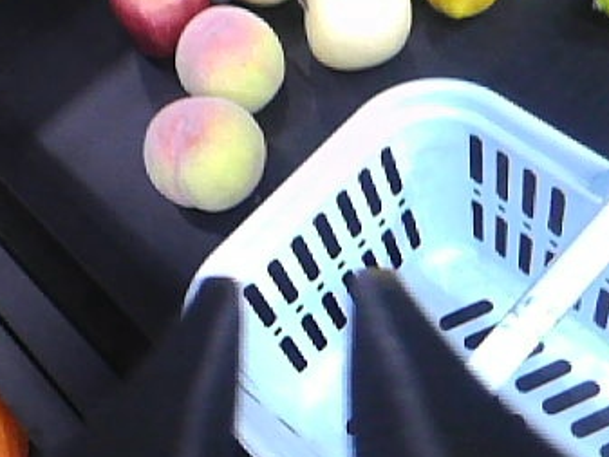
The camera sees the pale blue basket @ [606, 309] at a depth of 48 cm.
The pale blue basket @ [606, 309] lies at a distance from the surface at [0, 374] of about 33 cm.
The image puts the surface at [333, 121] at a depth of 63 cm.
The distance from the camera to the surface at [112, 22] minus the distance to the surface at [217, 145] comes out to 15 cm.
